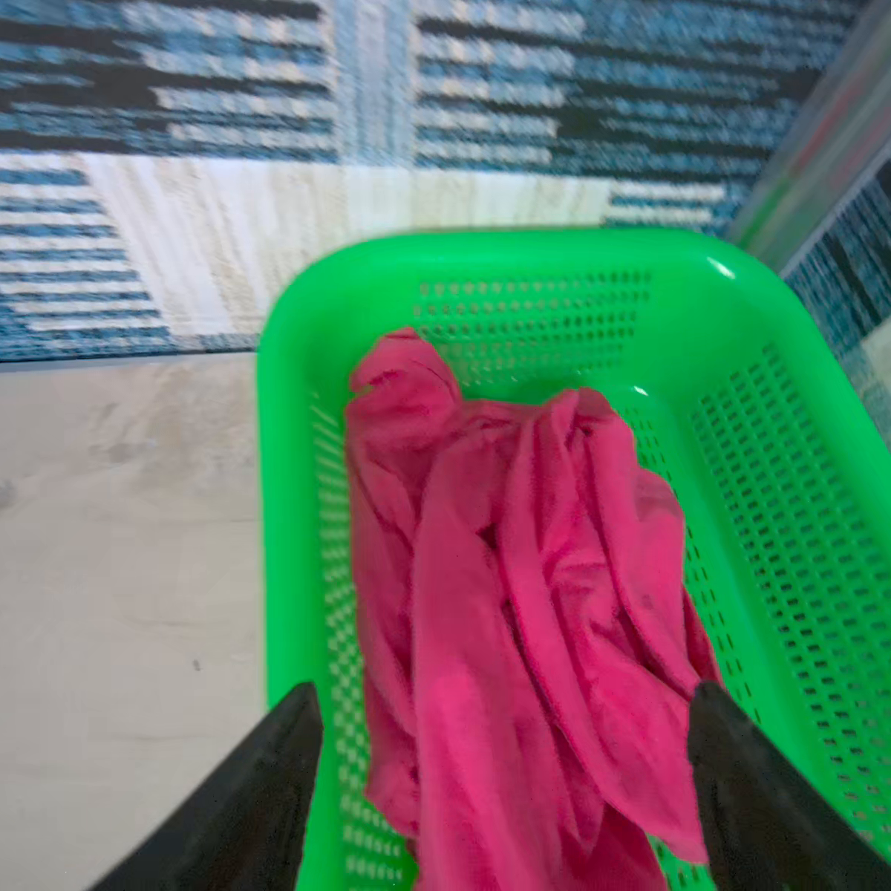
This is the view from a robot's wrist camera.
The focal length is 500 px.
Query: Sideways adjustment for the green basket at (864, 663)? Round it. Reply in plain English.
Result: Compared with the fingertips, the green basket at (864, 663) sits off to the side by 0.17 meters right.
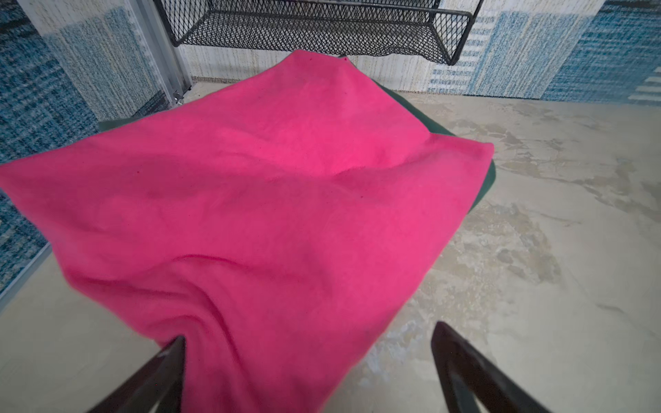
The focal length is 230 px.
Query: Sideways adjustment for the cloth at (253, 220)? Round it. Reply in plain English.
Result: Compared with the fingertips, the cloth at (253, 220) sits off to the side by 0.03 meters left.
